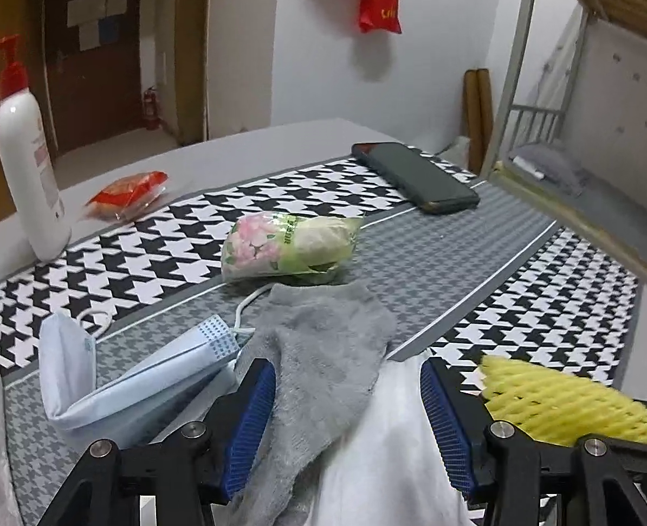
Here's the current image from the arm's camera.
Work out how far point (288, 470) is from the camera's viewpoint. Give it in centimeters. 11.4 centimeters
Distance of point (234, 143) relative to point (113, 317)? Give it in centimeters. 30.8 centimeters
Determine whether point (117, 432) is positioned farther from the camera than point (619, 327). no
the camera and point (234, 143) more than 67 centimeters apart? no
Work out how far point (533, 307) is from point (319, 348). Give it in centimeters. 16.6 centimeters
Let me check the distance from point (288, 470) to point (117, 432). Give it in centimeters. 7.4 centimeters
Roughly how much farther back than point (319, 348) is point (533, 307)? Give it in centimeters. 4.7 centimeters
